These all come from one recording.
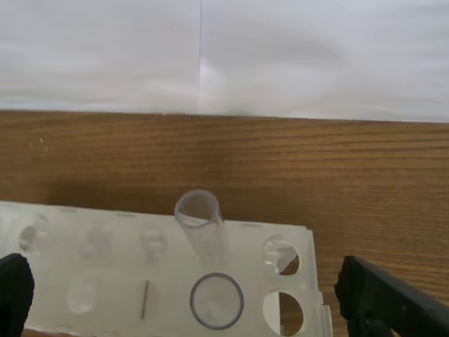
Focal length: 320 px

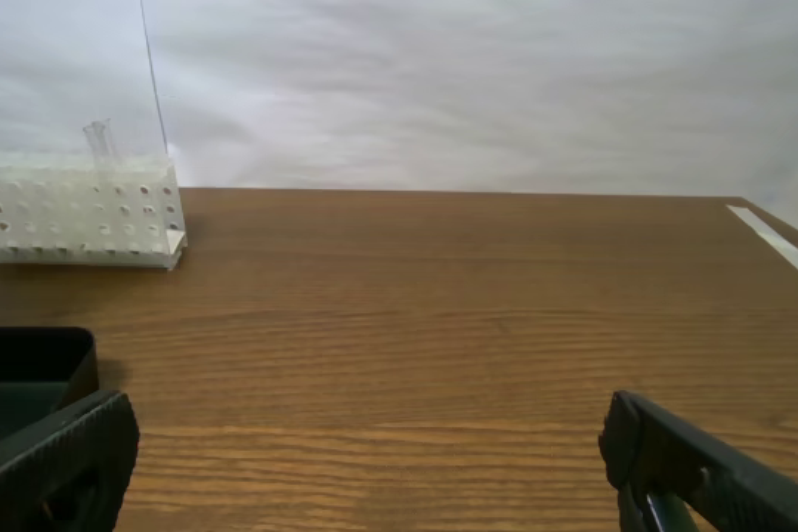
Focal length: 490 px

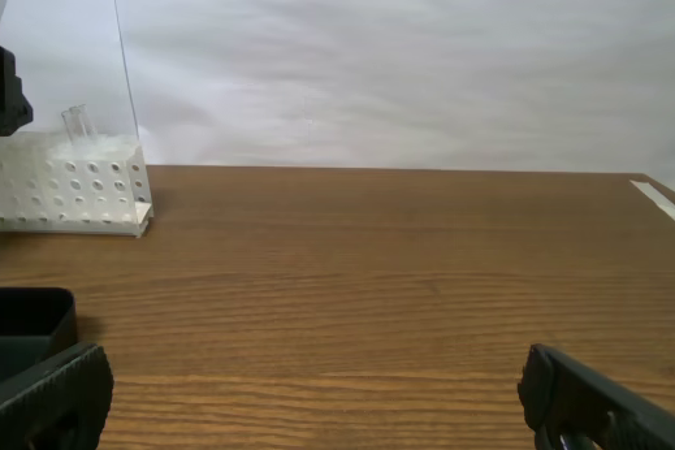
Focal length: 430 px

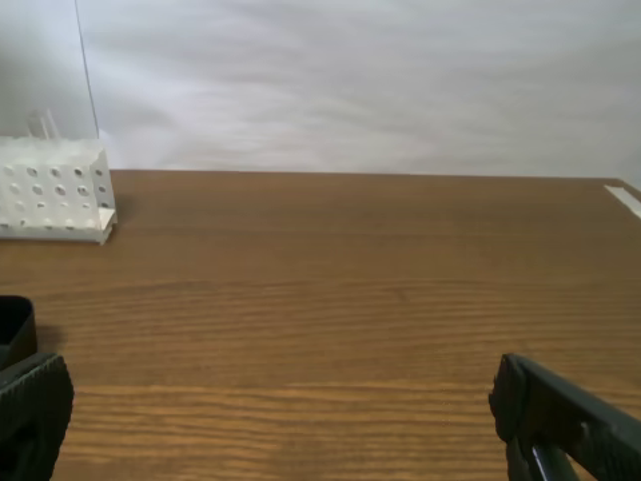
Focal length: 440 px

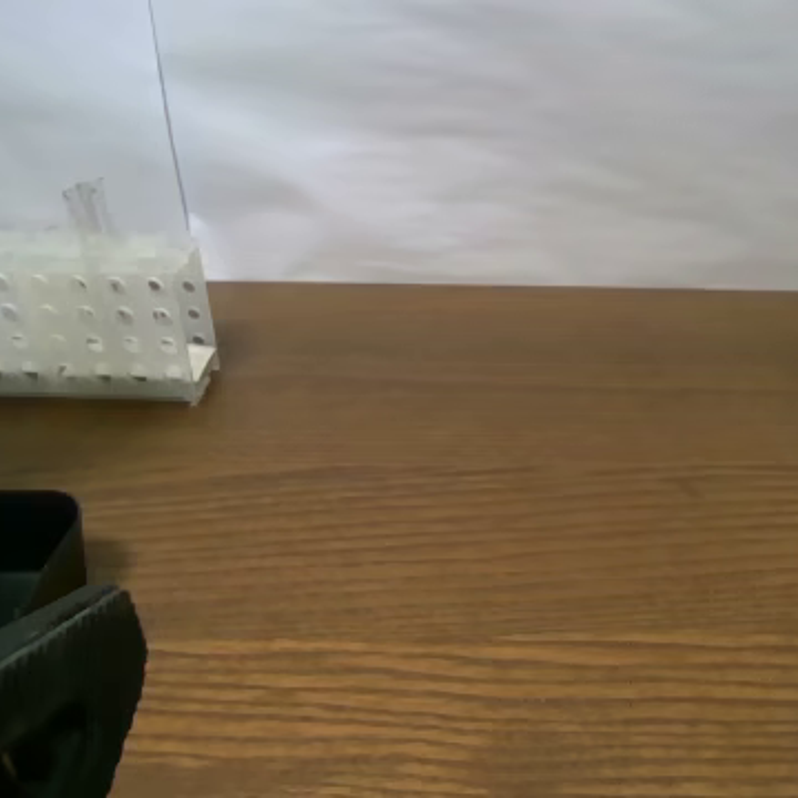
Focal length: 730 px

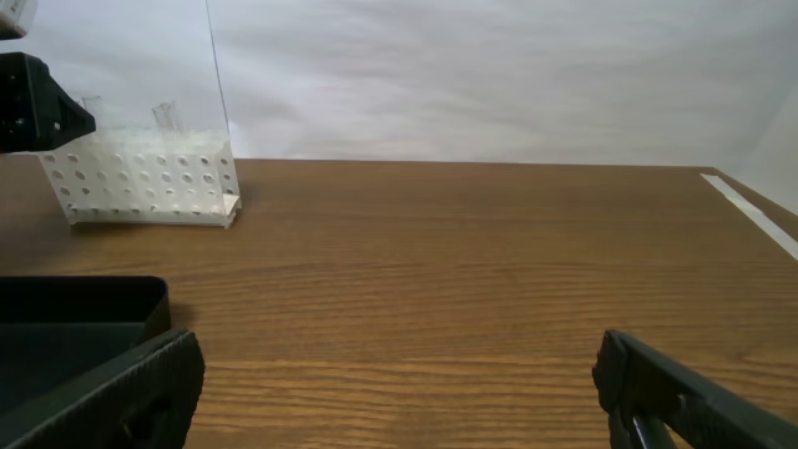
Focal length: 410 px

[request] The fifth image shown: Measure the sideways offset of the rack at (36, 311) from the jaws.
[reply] Roughly 0.274 meters to the left.
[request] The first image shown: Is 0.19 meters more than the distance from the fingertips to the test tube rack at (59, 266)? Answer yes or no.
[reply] yes
